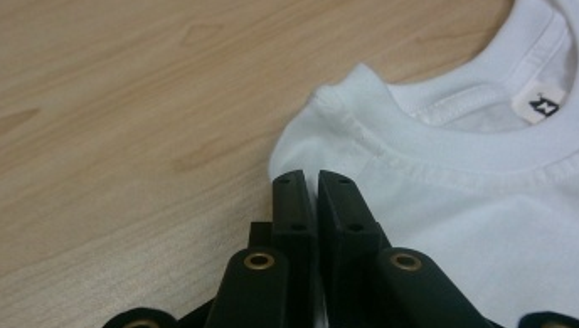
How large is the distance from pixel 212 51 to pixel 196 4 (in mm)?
34

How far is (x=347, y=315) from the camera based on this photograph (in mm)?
76

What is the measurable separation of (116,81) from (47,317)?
0.091m

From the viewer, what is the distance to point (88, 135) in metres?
0.134

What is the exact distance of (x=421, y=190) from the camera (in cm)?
10.7

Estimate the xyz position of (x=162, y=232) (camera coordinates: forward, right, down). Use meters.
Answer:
(0.117, -0.041, 0.022)

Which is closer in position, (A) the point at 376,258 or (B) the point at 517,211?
(A) the point at 376,258

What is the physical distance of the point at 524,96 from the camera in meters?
0.137

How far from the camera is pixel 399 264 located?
0.227 ft

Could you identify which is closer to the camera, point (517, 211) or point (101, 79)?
point (517, 211)

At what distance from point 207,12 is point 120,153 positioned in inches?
3.24

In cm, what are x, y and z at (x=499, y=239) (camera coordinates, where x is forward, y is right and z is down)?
(9.7, 5.5, 2.0)

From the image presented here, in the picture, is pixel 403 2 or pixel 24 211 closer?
pixel 24 211

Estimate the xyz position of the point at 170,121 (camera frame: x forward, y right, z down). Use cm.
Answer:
(13.9, -4.6, -1.6)

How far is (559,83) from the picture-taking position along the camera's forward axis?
151mm

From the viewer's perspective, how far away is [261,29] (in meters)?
0.166

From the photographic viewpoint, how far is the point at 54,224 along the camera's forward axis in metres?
0.116

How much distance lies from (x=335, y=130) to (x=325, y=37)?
0.223 ft

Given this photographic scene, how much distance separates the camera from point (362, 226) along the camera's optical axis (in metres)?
0.076

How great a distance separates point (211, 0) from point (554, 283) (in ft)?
0.565

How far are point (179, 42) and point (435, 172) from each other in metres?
0.119

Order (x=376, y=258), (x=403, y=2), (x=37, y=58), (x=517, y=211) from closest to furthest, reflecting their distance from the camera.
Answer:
(x=376, y=258) < (x=517, y=211) < (x=37, y=58) < (x=403, y=2)

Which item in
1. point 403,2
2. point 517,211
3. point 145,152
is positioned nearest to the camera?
point 517,211
